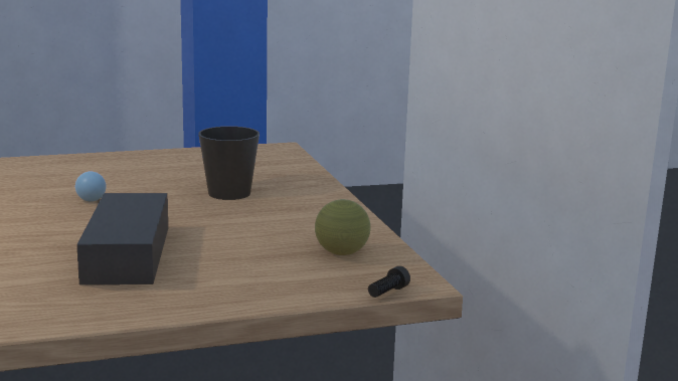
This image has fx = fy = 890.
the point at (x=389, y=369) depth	2.7 m
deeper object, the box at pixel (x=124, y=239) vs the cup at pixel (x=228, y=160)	the cup
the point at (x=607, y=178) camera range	1.1 m
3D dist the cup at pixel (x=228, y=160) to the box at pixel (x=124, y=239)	0.3 m
